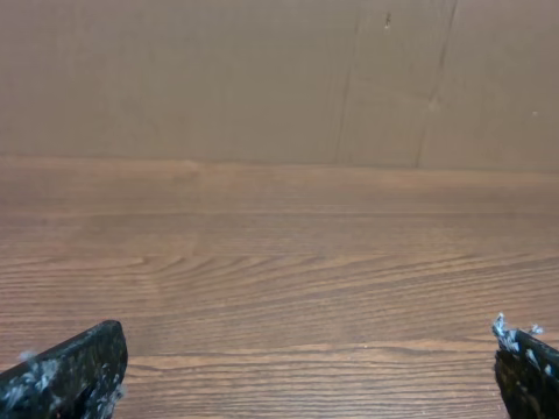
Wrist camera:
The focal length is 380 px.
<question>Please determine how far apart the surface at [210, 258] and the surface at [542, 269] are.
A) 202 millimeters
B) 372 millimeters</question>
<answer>B</answer>
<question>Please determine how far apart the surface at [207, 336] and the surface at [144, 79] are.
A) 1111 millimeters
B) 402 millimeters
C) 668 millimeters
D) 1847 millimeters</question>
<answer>B</answer>
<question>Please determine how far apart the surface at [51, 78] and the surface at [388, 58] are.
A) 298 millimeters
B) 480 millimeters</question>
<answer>B</answer>
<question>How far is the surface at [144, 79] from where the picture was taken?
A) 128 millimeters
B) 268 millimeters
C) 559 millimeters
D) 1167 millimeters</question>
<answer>C</answer>
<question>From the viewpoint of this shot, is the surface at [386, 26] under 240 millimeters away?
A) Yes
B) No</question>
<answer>B</answer>
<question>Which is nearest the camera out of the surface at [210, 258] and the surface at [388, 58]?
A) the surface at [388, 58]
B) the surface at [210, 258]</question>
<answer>B</answer>
